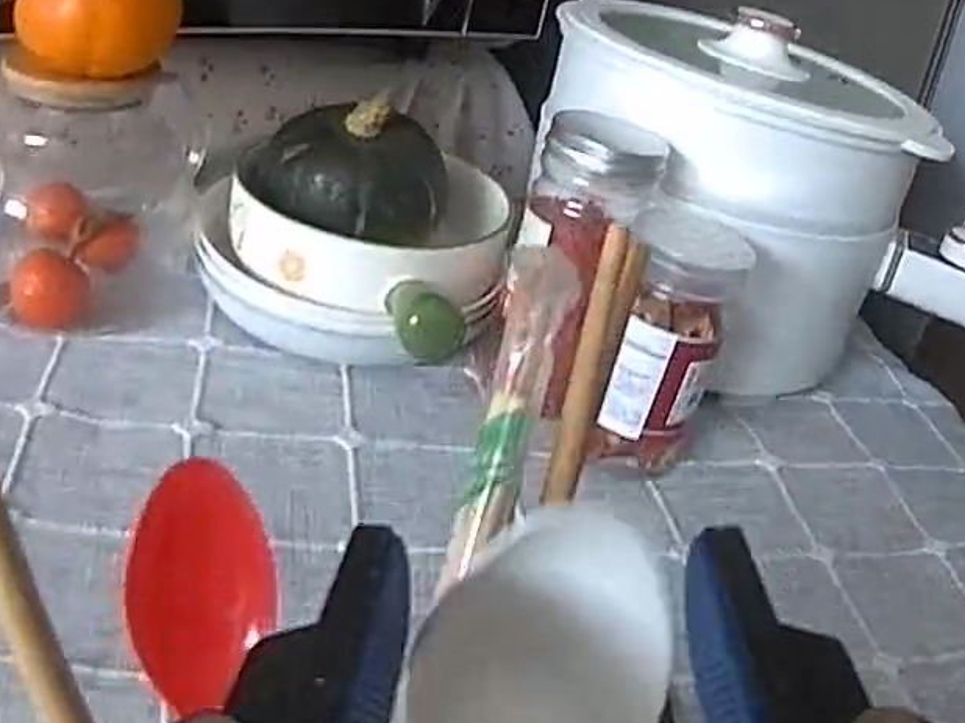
Question: Pulled directly away from the camera, would the red spoon at <202, 569> lead the way ahead of the green squash?
Answer: no

Question: With equal real widths, which would appear wider in the image: the white spoon at <541, 659> or the green squash?
Answer: the white spoon

Question: Which of the green squash or the white spoon at <541, 659> sits with a smaller gap to the image's lower border?
Answer: the white spoon

Question: For the longest reach from an image edge to the red spoon at <202, 569>, should the arm enter from the left or right edge?
Answer: right

Question: When pixel columns are numbered from the right, which object has the smaller column index, the white spoon at <541, 659> or the red spoon at <202, 569>?
Answer: the white spoon

Question: If things can only be pushed leftward in the camera's view, which of the green squash or the white spoon at <541, 659> should be pushed to widen the gap between them?
Answer: the green squash

